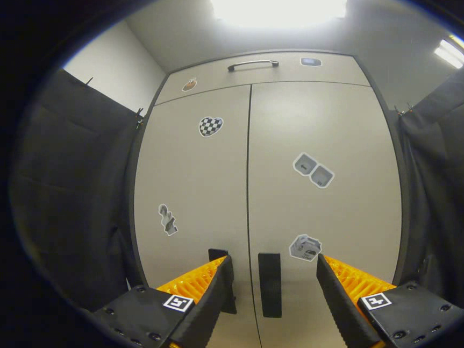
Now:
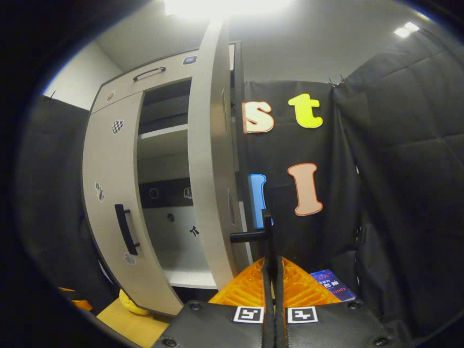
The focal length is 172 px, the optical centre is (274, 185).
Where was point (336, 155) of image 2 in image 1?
[409, 186]
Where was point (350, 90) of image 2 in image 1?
[421, 119]
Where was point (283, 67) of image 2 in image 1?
hidden
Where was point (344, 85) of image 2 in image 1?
[413, 113]
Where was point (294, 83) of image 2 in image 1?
hidden
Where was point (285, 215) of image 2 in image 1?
hidden
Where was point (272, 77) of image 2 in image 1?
hidden
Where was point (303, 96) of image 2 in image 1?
hidden
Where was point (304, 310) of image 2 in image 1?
on the gripper
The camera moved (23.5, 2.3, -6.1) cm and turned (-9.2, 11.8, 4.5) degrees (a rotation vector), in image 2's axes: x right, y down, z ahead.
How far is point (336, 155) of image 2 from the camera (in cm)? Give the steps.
In image 1: (409, 186)
Lens distortion: too large to triangulate
Depth: about 97.4 cm
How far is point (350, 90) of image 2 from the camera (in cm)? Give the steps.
In image 1: (421, 119)
Lens distortion: too large to triangulate
Depth: about 80.9 cm
